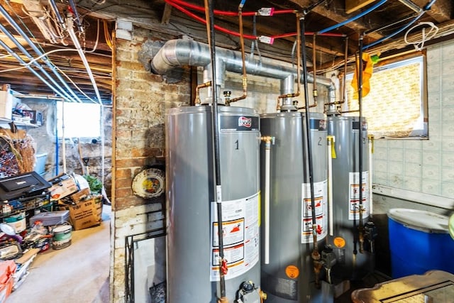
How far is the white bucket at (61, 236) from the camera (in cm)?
297.3
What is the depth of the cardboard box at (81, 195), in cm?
385.7
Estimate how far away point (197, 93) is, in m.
1.240
